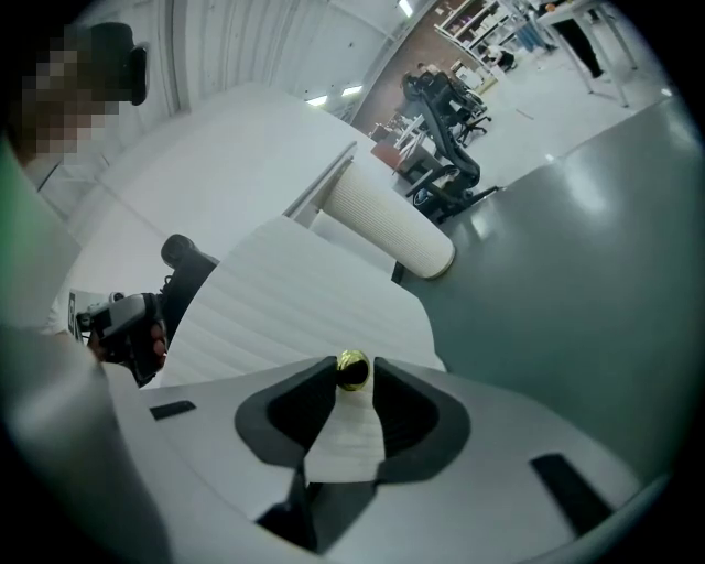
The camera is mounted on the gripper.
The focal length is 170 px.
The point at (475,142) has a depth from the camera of 1555 millimetres.
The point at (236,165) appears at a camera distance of 837 millimetres.
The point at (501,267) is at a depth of 545 millimetres.
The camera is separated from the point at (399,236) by 746 millimetres.
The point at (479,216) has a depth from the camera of 768 millimetres.
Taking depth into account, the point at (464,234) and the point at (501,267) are 349 millimetres apart.
